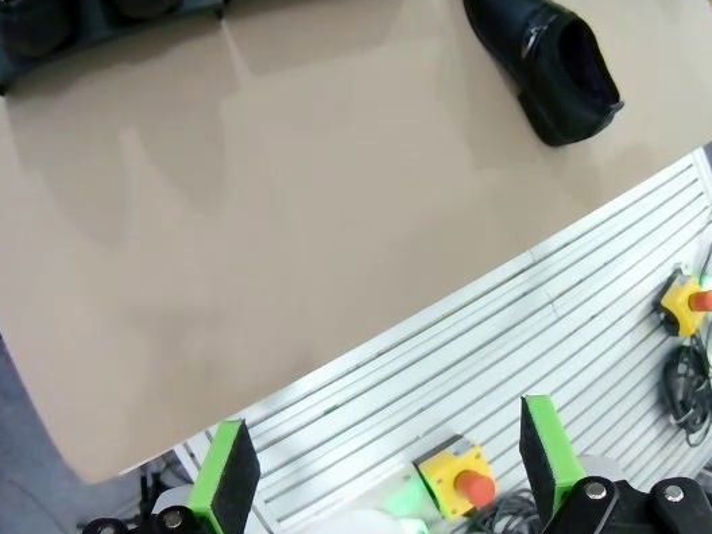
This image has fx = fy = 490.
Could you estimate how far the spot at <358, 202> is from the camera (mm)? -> That's 448 millimetres.
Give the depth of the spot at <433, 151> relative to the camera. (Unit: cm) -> The spot at <433, 151> sits about 47 centimetres away.
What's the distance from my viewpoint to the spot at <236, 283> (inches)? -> Somewhere near 16 inches.
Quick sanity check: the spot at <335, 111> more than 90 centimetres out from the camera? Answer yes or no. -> No
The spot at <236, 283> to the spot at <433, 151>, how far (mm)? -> The distance is about 229 millimetres.
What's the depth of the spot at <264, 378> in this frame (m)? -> Depth: 0.41 metres.
